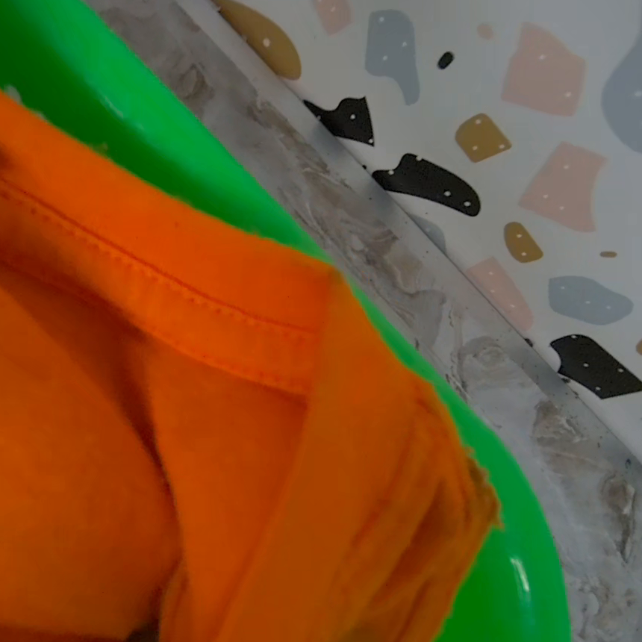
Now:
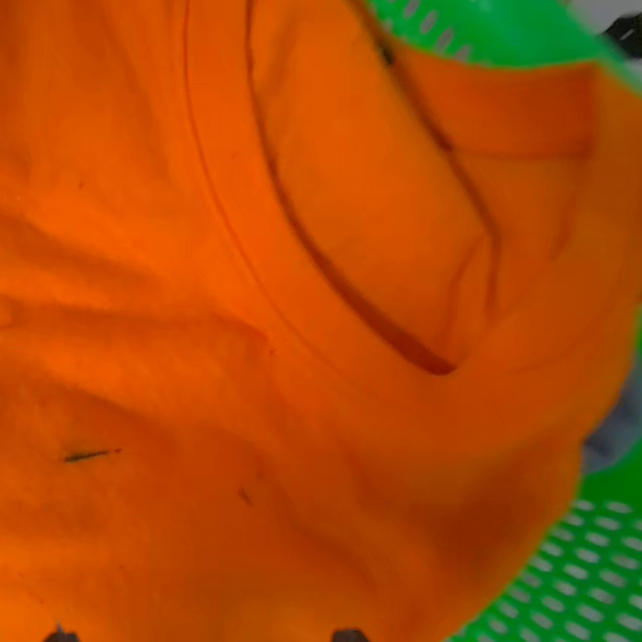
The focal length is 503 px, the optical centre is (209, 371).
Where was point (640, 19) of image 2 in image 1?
[363, 103]
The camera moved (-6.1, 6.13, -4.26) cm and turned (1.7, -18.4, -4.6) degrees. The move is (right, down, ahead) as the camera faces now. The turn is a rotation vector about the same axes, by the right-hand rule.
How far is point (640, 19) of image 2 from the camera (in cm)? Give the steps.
Same point in image 1: (363, 103)
Lens distortion: small, but non-square pixels can throw off triangulation
Estimated depth ≈ 25.4 cm
